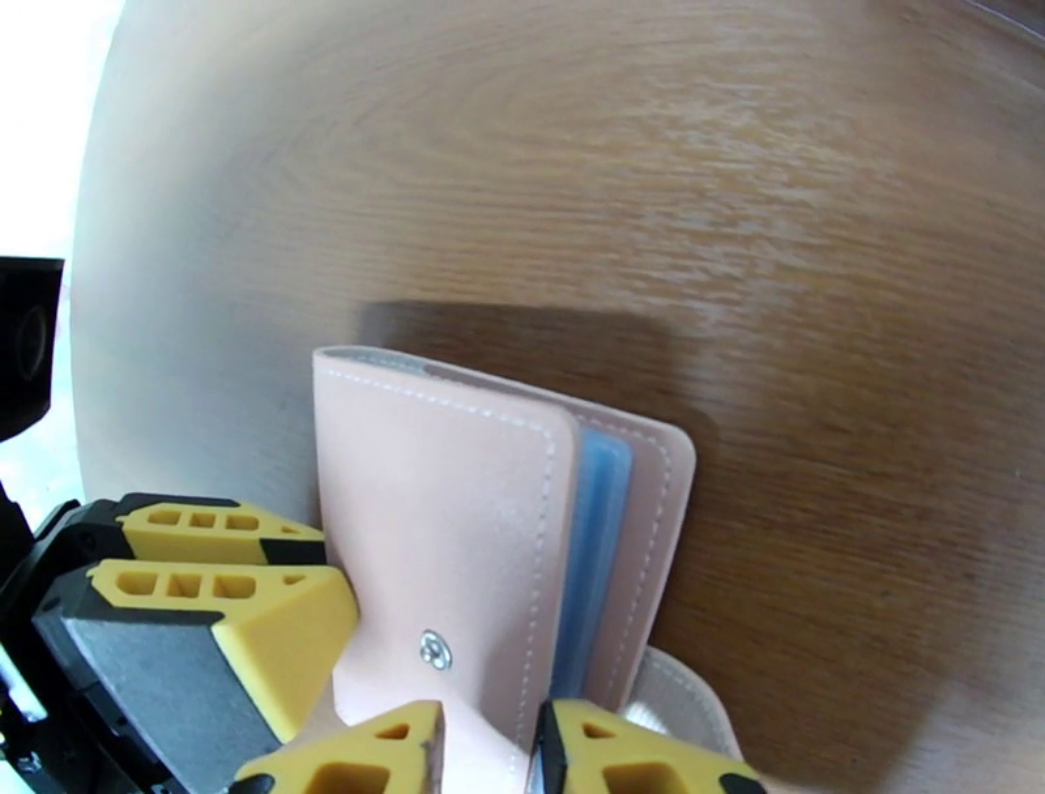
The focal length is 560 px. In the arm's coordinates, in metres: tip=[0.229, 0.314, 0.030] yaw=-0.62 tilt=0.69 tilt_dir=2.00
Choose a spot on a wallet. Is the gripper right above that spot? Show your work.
Wallet: at (502, 516)
Where the gripper would land: (530, 702)
Error right in the picture: about -0.005 m
Error up in the picture: about 0.036 m
Picture right, in the arm's axes = (cos(yaw), sin(yaw)) = (cos(-0.62), sin(-0.62)) = (0.814, -0.581)
Picture up, in the arm's axes = (-sin(yaw), cos(yaw)) = (0.581, 0.814)
Move = error right * picture right + error up * picture up = -0.005 * (0.814, -0.581) + 0.036 * (0.581, 0.814) = (0.017, 0.032) m
New position = tip + move = (0.229, 0.314) + (0.017, 0.032) = (0.246, 0.346) m
Distance to move = sqrt(0.017^2 + 0.032^2) = 0.036 m
Lined up (within 0.02 m)? 0.036 >= 0.02, so no
